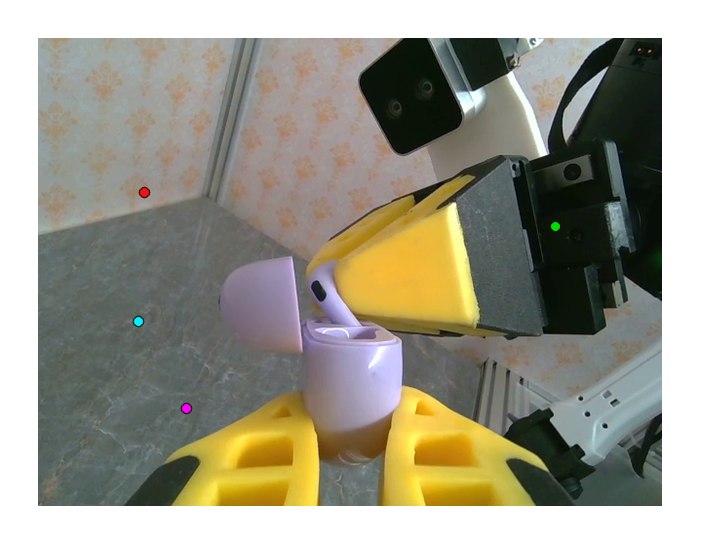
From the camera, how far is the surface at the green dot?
13.6cm.
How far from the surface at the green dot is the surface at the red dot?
78.8cm.
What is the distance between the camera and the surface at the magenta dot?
44.2cm.
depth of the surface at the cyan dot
51.8cm.
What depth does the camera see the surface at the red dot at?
75.2cm.
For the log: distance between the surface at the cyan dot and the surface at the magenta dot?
15.3cm.
